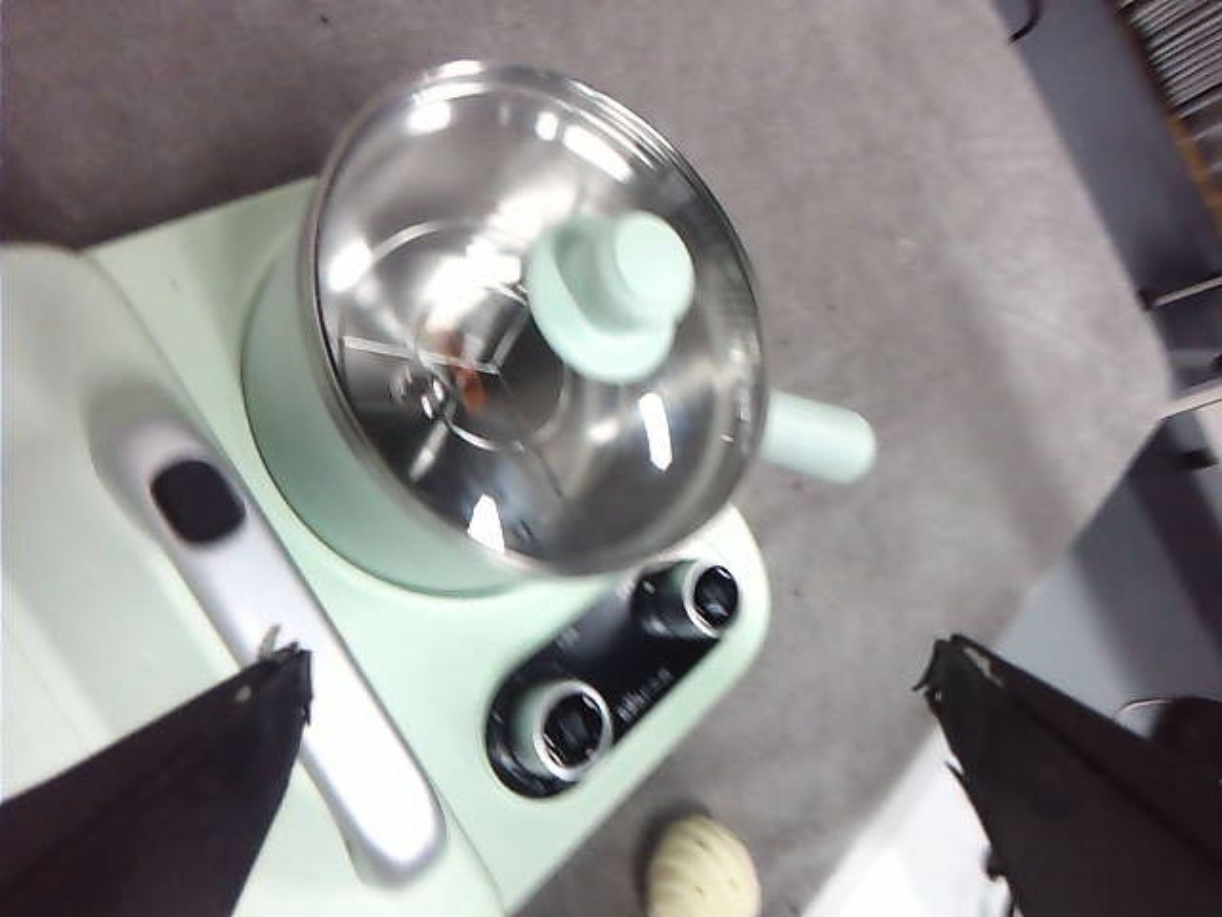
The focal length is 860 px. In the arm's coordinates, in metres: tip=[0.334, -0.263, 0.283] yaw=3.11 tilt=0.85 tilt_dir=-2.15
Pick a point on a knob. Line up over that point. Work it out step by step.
Knob: pixel (684, 600)
Spot straight below the gripper: (381, 717)
Offset right in the picture ≈ 0.133 m
Offset up in the picture ≈ 0.051 m
Picture right, in the arm's axes = (cos(yaw), sin(yaw)) = (cos(3.11), sin(3.11)) = (-1.000, 0.032)
Picture up, in the arm's axes = (-sin(yaw), cos(yaw)) = (-0.032, -1.000)
Move = offset right × picture right + offset up × picture up = 0.133 × (-1.000, 0.032) + 0.051 × (-0.032, -1.000) = (-0.135, -0.047) m
Target = tip + move = (0.334, -0.263) + (-0.135, -0.047) = (0.199, -0.310) m
Length of the move = √((-0.135)² + (-0.047)²) = 0.143 m
Lined up to begin with (within 0.02 m)? 0.143 ≥ 0.02, so no
